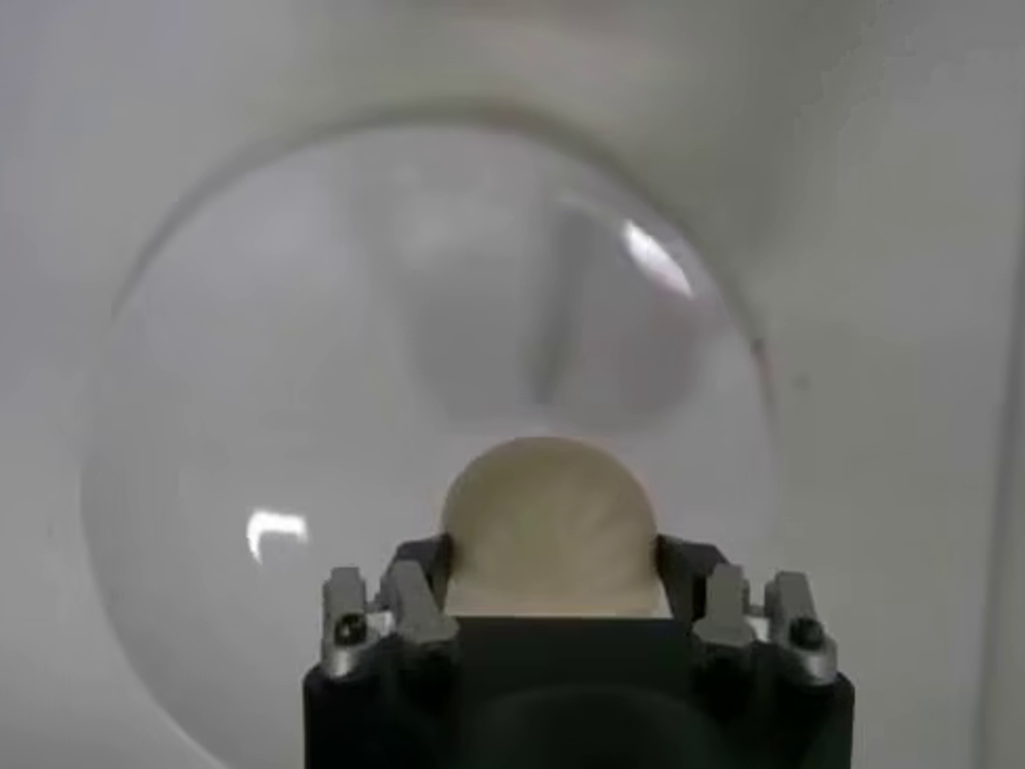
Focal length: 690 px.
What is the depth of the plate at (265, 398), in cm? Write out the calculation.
Real size ≈ 31.4 cm
Edge pixels: (90, 541), (711, 279)
Size in the image = √((711 - 90)² + (541 - 279)²) = 674 px
Depth = focal length · real size / size in the image = 690 · 31.4 / 674 = 32.1 cm
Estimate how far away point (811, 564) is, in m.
0.36
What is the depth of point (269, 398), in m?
0.32
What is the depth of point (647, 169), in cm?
34.1
